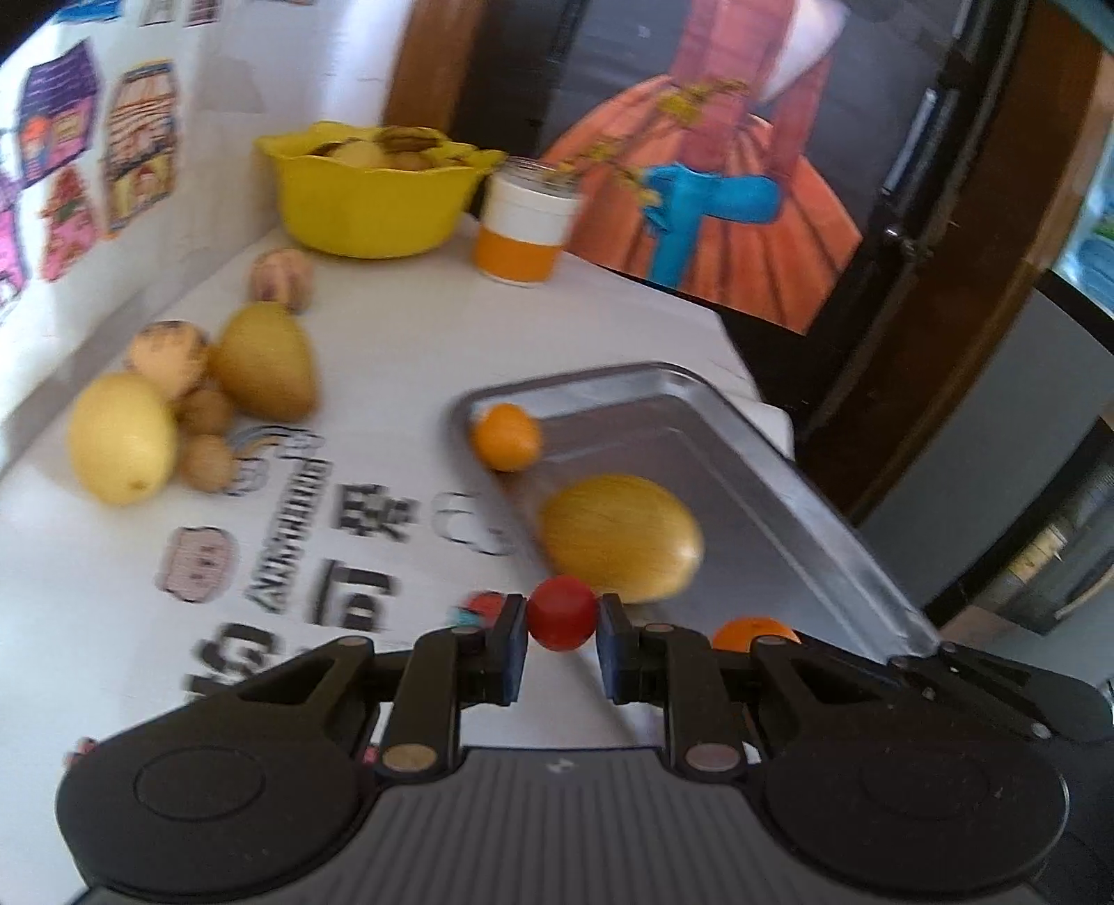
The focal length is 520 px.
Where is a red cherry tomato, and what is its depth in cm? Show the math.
Location: (562, 604)
Edges: (561, 576), (561, 651)
Size in pixels = 651 − 576 = 75 px
True size ≈ 1.9 cm
Distance from the camera = focal length × true size / size in pixels = 520 × 1.9 / 75 = 13.2 cm
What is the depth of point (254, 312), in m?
0.218
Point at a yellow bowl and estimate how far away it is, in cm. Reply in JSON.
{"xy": [338, 209], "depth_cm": 33.0}
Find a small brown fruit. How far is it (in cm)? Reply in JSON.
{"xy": [207, 466], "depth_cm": 18.6}
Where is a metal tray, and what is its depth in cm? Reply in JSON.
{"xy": [783, 557], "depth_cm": 28.1}
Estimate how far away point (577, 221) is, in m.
0.735
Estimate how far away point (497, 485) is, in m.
0.242
